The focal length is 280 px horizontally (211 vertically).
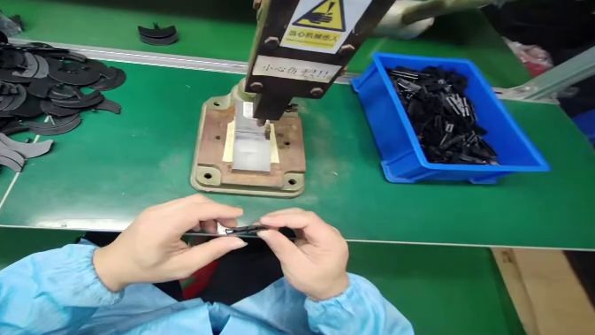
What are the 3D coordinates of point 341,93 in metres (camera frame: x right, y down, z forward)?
(0.082, -0.203, 0.606)

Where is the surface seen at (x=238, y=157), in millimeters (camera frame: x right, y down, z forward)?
(-80, -18, 372)

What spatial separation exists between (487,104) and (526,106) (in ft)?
1.108

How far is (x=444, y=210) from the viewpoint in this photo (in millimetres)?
564

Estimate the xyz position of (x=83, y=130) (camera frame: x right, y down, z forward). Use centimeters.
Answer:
(-33.1, -7.7, 37.4)

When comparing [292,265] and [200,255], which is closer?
[200,255]

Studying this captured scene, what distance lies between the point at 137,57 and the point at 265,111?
372 mm

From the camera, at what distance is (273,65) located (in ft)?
0.782

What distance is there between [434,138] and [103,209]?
1.895 ft

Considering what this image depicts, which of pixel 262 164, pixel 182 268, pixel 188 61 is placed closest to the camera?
pixel 182 268

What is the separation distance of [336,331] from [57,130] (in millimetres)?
508

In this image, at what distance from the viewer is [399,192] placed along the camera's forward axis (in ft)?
1.737

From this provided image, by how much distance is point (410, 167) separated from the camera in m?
0.519

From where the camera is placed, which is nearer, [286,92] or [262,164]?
[286,92]

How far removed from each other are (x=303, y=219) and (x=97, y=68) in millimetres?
497

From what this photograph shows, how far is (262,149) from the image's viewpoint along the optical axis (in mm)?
386

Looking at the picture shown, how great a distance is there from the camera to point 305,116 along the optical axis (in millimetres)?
533

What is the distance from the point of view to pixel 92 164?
13.81 inches

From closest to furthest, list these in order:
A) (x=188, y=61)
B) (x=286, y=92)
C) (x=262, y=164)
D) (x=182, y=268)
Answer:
1. (x=182, y=268)
2. (x=286, y=92)
3. (x=262, y=164)
4. (x=188, y=61)

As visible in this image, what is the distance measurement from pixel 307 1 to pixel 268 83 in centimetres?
9.4

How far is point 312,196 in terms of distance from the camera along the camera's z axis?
45.8 cm

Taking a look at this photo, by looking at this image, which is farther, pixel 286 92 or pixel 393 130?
pixel 393 130

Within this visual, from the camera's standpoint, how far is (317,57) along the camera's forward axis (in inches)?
9.10
